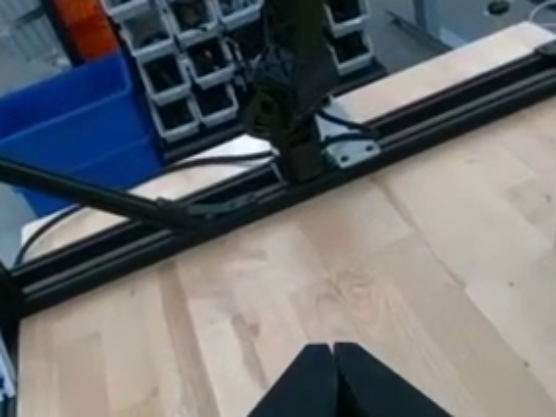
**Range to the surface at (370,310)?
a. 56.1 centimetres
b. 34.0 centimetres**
a

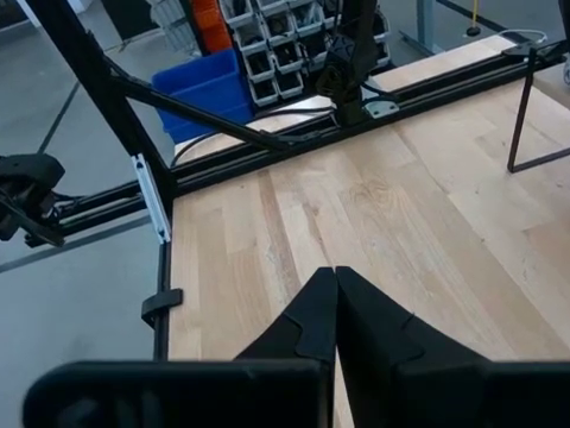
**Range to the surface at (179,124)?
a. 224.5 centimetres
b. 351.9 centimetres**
a

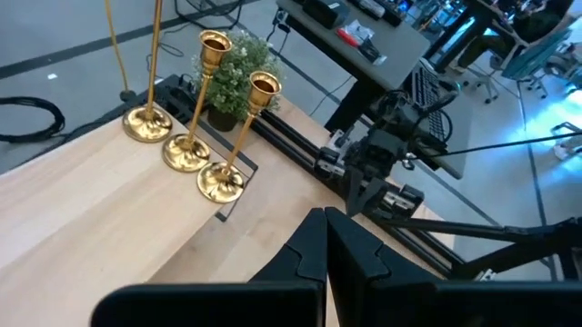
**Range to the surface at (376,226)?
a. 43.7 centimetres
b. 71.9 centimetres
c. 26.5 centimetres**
b

